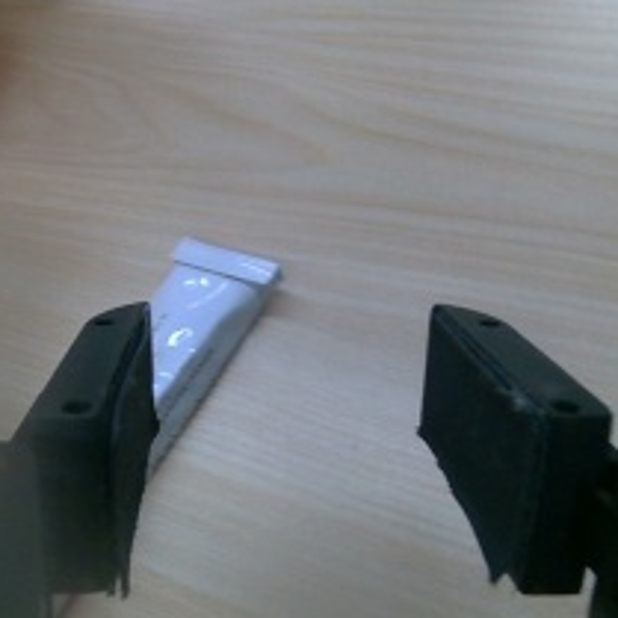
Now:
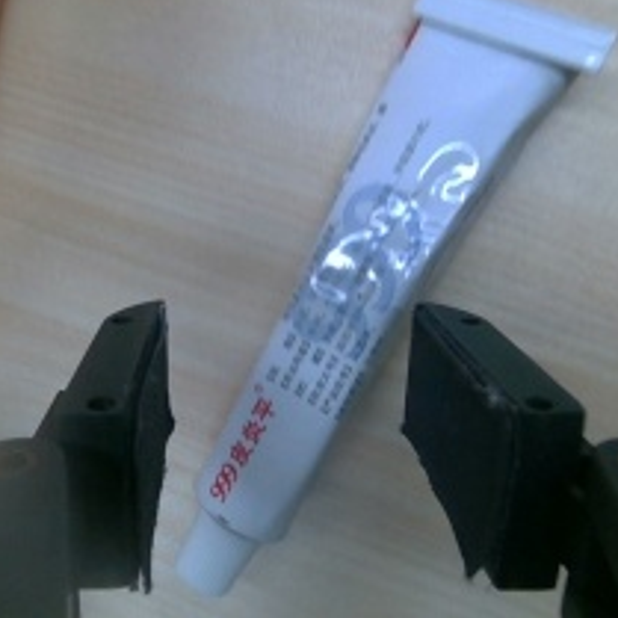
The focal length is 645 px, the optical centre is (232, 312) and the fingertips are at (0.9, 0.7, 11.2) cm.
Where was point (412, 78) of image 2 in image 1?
[166, 292]
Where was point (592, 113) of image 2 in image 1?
[286, 320]
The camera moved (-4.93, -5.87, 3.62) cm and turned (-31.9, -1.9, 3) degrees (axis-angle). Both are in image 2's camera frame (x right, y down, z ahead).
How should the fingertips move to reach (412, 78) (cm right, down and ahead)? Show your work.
Same point in image 1: (166, 292)
Lens distortion: small
With the camera's turn undone = (166, 292) rotated by (31.9, 1.9, -3) degrees = (165, -113)
Parallax in x = 165 - 412 = -247 px
Pixels from centre = 165 - 232 = -67 px
Depth = (focal length * move right - pixels from centre * move ahead) / parallax = (645 * (-4.93) - (-67) * 3.62) / (-247) = (-3179.85 - (-242.54)) / (-247) = -2937.31 / (-247) = 11.9 cm
Right of the camera = (x - centre x) * depth / focal length = (412 - 232) * 11.9 / 645 = 3.3 cm
Down from the camera = (y - centre y) * depth / focal length = (78 - 312) * 11.9 / 645 = -4.3 cm
From the fingertips = (right, down, depth) - fingertips = (3.3, -4.3, 11.9) - (0.9, 0.7, 11.2) = (2.4, -5.0, 0.7) cm
Between the fingers? no
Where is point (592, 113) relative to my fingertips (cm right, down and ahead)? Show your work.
Same point in image 1: (286, 320)
Lens distortion: small
With the camera's turn undone = (286, 320) rotated by (31.9, 1.9, -3) degrees = (309, -83)
Parallax in x = 309 - 592 = -283 px
Pixels from centre = 309 - 232 = 77 px
Depth = (focal length * move right - pixels from centre * move ahead) / parallax = (645 * (-4.93) - 77 * 3.62) / (-283) = (-3179.85 - 278.74) / (-283) = -3458.59 / (-283) = 12.2 cm
Right of the camera = (x - centre x) * depth / focal length = (592 - 232) * 12.2 / 645 = 6.8 cm
Down from the camera = (y - centre y) * depth / focal length = (113 - 312) * 12.2 / 645 = -3.8 cm
From the fingertips = (right, down, depth) - fingertips = (6.8, -3.8, 12.2) - (0.9, 0.7, 11.2) = (5.9, -4.5, 1.0) cm
Between the fingers? no
